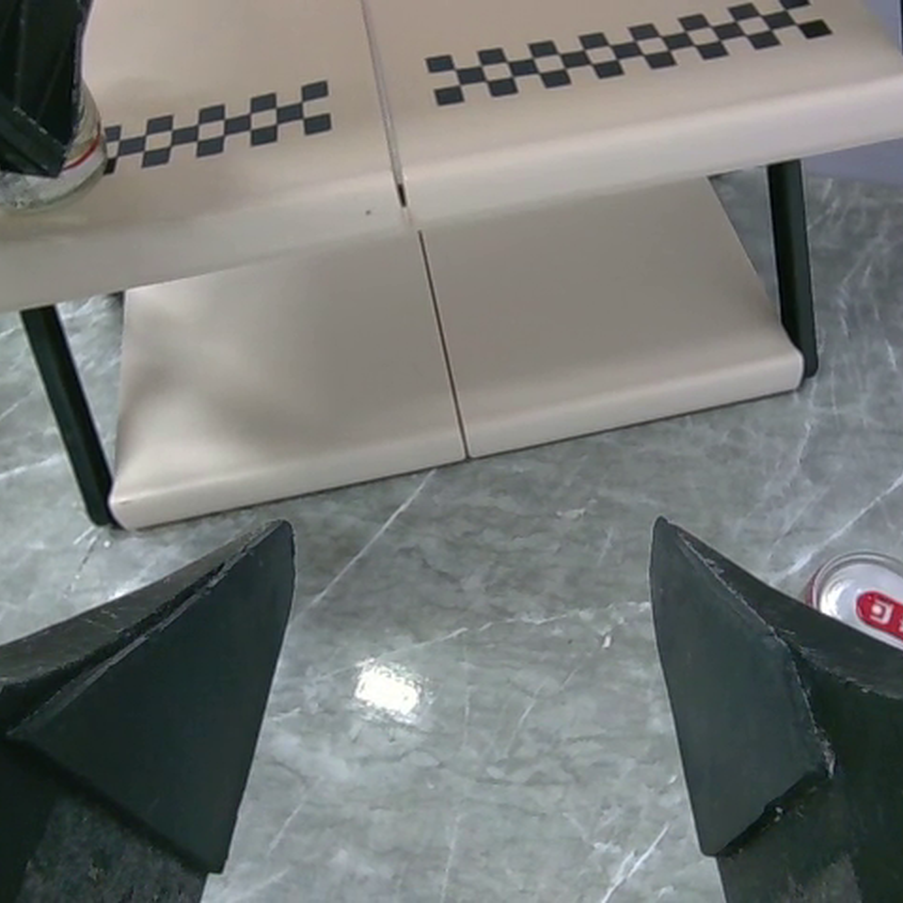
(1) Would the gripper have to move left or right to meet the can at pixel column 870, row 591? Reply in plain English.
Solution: The answer is right.
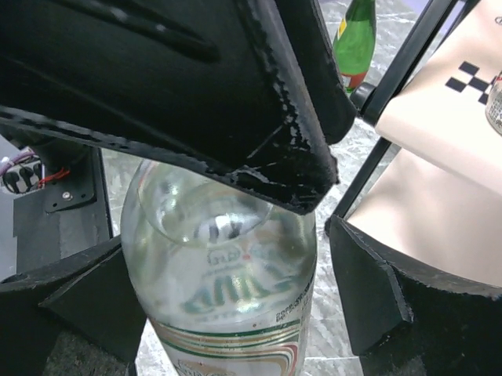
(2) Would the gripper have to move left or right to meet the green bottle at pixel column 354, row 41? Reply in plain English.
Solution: The answer is right.
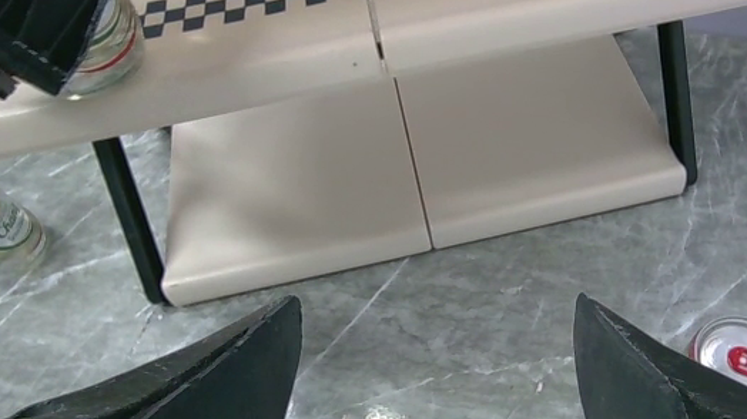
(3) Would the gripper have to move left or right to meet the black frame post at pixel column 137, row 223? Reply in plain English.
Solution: The answer is left.
